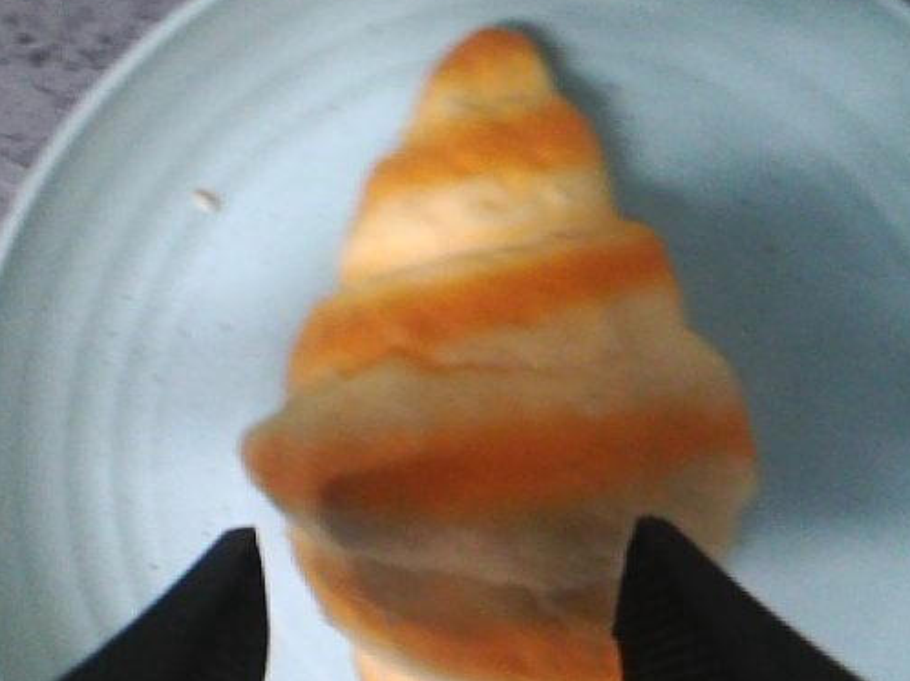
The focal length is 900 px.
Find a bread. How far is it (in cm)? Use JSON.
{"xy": [505, 389], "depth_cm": 12.7}
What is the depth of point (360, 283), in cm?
14.3
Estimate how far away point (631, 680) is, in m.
0.109
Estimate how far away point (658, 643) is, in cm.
9.9
